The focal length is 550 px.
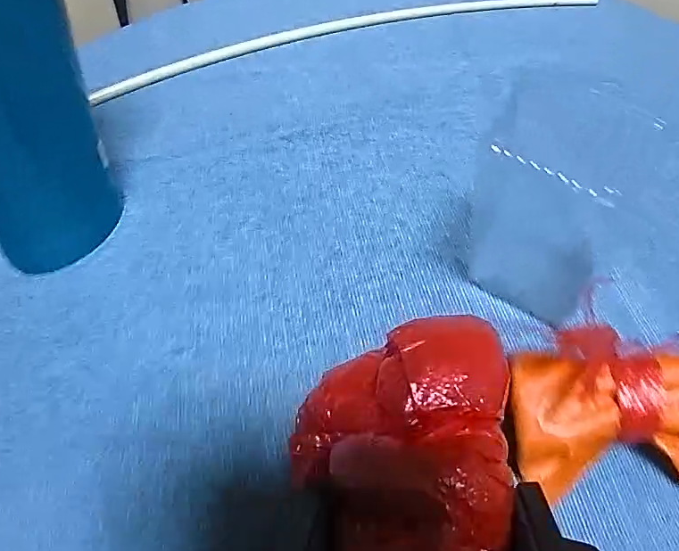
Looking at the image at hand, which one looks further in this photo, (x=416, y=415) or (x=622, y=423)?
(x=622, y=423)

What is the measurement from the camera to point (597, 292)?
0.198 m

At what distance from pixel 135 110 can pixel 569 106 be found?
262mm

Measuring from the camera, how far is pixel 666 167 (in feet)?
0.858

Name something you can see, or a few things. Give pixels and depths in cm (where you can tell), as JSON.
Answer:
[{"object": "clear plastic wrapper", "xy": [534, 201]}, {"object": "blue cloth", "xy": [62, 459], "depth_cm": 15.8}, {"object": "crumpled red plastic bag", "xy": [419, 459], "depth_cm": 10.0}, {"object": "thin white rod", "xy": [329, 26], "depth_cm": 37.9}]

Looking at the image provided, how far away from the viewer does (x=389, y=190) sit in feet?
0.796

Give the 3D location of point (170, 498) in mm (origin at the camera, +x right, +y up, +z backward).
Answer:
(-52, -64, -149)

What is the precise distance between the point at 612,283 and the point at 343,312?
108 mm

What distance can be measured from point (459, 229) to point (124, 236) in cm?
14.5

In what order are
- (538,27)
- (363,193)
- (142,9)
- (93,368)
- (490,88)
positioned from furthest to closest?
(142,9) > (538,27) > (490,88) > (363,193) > (93,368)

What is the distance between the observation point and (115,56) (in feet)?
1.229

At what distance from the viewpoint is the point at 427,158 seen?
10.21 inches

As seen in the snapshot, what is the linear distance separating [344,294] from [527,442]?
3.47 inches

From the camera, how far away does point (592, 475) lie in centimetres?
14.7

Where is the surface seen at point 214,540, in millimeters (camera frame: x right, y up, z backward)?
(-37, -73, -139)

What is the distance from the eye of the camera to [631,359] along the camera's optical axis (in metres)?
0.145

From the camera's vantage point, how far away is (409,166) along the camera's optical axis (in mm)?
255

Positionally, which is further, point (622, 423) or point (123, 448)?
point (123, 448)
